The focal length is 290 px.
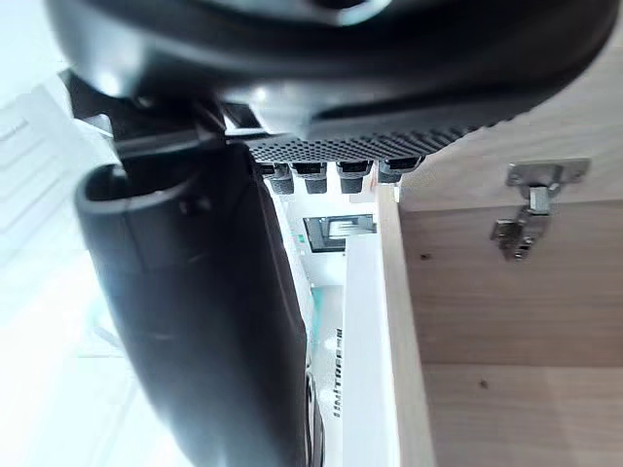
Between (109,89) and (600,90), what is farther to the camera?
(600,90)

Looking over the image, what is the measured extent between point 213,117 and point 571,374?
17.70 inches

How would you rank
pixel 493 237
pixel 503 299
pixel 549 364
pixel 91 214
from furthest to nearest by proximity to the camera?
pixel 549 364 → pixel 503 299 → pixel 493 237 → pixel 91 214

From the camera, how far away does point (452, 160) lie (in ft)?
0.70

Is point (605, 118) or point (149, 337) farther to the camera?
point (605, 118)

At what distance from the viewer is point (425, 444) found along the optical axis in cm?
12.3

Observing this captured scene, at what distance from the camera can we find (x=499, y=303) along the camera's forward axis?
30.4 centimetres

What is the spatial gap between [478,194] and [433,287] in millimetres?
108

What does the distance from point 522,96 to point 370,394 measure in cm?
16.0

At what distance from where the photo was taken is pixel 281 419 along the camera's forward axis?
74 millimetres

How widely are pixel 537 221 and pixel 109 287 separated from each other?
0.911 feet

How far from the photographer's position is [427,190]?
9.00 inches

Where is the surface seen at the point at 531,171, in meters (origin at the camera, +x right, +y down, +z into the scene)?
(0.153, -0.047, 0.210)

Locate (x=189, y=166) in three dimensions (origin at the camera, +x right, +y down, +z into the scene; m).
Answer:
(-0.022, -0.012, 0.050)

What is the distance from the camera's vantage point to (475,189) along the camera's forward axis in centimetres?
22.3

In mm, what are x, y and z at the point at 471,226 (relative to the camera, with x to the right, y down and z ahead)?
(129, -10, 246)

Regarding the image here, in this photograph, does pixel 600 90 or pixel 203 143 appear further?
pixel 600 90

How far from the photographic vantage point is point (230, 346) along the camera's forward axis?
0.06 meters

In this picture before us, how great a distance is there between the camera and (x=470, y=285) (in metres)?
0.29

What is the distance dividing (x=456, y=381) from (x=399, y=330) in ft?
0.78

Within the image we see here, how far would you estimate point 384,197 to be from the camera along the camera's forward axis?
0.23 meters

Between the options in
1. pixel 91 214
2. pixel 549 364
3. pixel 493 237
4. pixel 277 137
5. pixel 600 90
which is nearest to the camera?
pixel 91 214

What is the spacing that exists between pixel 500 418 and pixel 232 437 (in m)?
0.35
